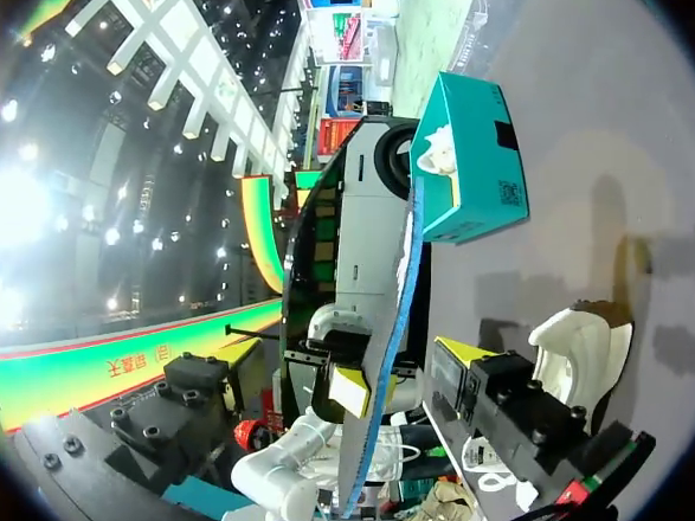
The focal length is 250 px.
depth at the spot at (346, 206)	270.5 cm
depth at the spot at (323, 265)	284.8 cm
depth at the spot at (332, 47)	528.6 cm
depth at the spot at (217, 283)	646.0 cm
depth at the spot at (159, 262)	471.6 cm
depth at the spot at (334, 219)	282.2 cm
